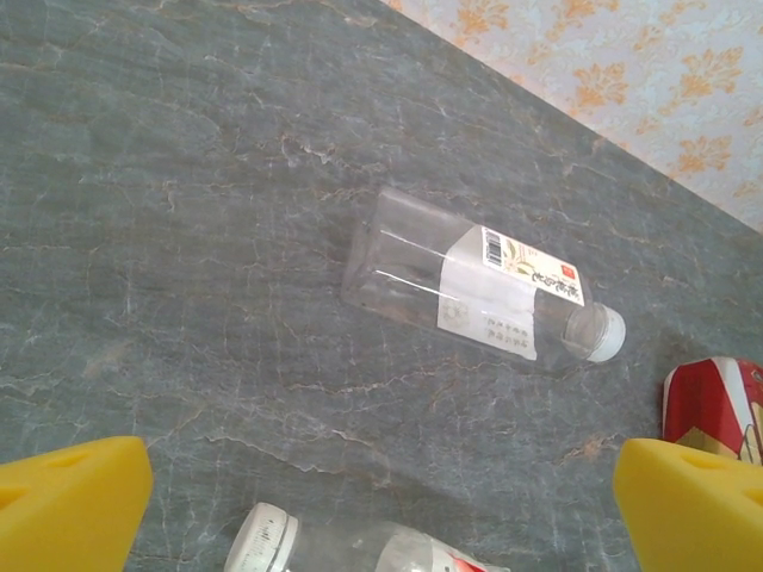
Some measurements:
Which side of the white bottle cap near column 613, row 336, right or left, should a spoon go if it must sit between the white bottle cap near column 613, row 336 and the white-capped bottle near column 430, row 268 in the picture?
A: right
B: left
B
Coming at the white-capped bottle near column 430, row 268 from the side opposite the white bottle cap near column 613, row 336: is that the left or right in the camera image?
A: right
B: left
B
